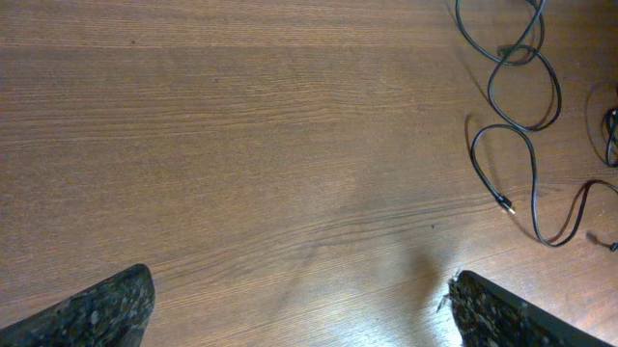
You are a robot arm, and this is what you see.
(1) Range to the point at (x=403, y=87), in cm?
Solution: 47.3 centimeters
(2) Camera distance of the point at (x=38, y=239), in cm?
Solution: 29.9 centimeters
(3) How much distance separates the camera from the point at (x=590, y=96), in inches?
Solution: 24.9 inches
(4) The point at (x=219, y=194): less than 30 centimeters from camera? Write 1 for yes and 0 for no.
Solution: 0
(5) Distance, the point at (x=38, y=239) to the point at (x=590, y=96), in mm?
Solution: 925 millimeters
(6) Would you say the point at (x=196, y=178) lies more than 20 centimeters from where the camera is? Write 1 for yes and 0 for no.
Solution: 1
